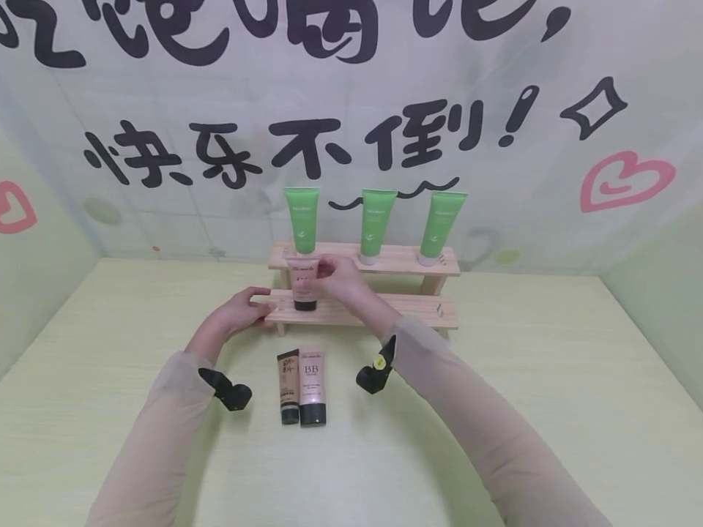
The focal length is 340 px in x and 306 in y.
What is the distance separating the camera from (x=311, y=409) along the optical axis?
1.529ft

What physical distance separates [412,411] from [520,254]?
0.37 m

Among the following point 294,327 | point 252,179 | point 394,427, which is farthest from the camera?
point 294,327

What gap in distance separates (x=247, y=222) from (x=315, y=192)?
184 millimetres

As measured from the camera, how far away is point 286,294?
553mm

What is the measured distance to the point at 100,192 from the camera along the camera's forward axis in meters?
0.53

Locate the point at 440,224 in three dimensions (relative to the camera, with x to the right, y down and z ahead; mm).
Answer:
(121, -59, 472)

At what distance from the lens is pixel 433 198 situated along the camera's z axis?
0.44 m

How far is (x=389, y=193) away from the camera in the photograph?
1.474 feet

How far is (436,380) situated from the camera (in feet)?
1.10

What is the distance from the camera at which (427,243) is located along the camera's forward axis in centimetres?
49.5

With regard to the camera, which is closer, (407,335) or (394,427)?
(407,335)

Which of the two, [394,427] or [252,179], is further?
[252,179]

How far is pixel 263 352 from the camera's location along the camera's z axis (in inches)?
20.58

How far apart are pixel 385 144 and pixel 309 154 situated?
0.10 m

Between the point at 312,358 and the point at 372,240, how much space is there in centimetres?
21.1

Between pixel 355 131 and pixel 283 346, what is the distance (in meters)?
0.37

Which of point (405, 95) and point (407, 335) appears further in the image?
point (405, 95)

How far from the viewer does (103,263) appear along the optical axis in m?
0.64

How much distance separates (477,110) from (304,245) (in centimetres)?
29.9

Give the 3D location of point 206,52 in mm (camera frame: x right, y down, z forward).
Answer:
(-157, -254, 360)

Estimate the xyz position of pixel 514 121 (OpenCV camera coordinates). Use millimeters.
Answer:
(211, -204, 452)

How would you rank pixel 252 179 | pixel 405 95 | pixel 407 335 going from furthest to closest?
pixel 252 179
pixel 405 95
pixel 407 335
